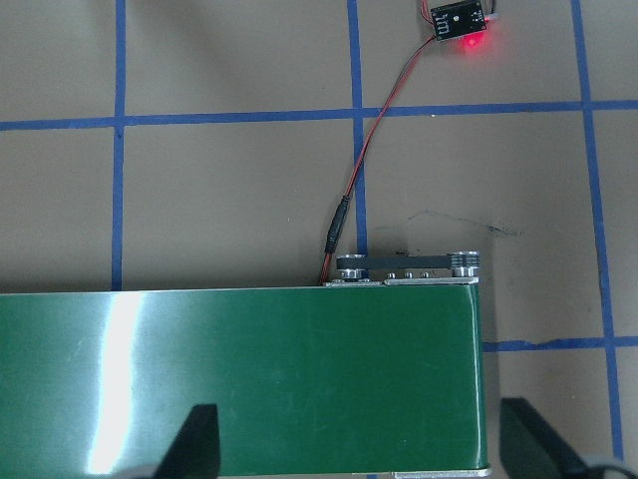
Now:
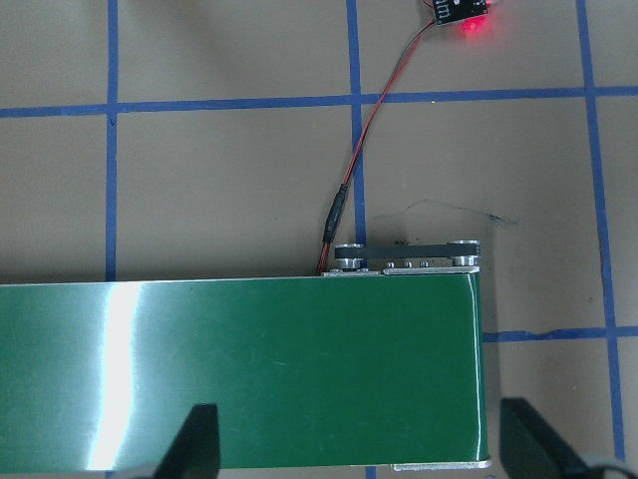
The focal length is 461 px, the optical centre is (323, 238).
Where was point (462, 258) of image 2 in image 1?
[461, 269]
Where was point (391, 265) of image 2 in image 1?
[392, 276]
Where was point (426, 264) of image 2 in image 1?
[426, 275]
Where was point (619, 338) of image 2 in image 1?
[617, 348]
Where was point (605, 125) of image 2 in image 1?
[602, 138]
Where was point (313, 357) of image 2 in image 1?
[314, 366]
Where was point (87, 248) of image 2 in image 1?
[92, 258]
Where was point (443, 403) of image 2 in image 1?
[442, 412]
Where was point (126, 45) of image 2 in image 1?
[133, 59]
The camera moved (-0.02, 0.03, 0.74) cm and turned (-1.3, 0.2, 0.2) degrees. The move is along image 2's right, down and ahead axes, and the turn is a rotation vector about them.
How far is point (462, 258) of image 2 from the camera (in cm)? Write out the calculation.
Match in image 1: (461, 269)
Lens distortion: small
Without the rotation = (461, 269) rotated by (1.3, -0.2, -0.2) degrees = (459, 258)
Parallax in x = 459 - 462 = -3 px, too small to triangulate
Depth: about 38.6 cm
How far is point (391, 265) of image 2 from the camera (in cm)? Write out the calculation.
Match in image 1: (392, 276)
Lens distortion: small
Without the rotation = (392, 276) rotated by (1.3, -0.2, -0.2) degrees = (390, 265)
Parallax in x = 390 - 391 = -1 px, too small to triangulate
Depth: about 38.3 cm
